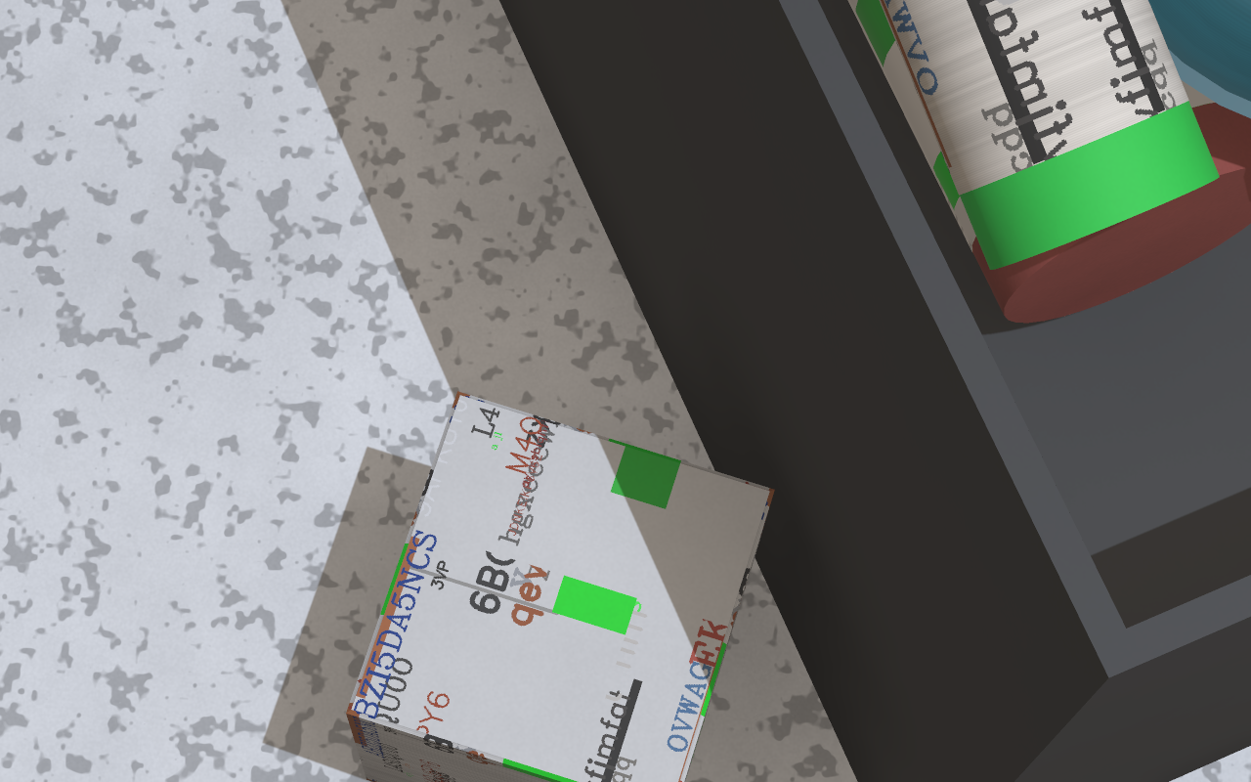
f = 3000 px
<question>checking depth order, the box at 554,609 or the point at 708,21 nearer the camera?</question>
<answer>The point at 708,21.</answer>
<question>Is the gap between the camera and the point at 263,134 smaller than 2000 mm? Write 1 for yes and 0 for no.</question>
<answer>1</answer>
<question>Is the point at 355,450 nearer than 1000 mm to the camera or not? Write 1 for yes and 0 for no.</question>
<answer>1</answer>
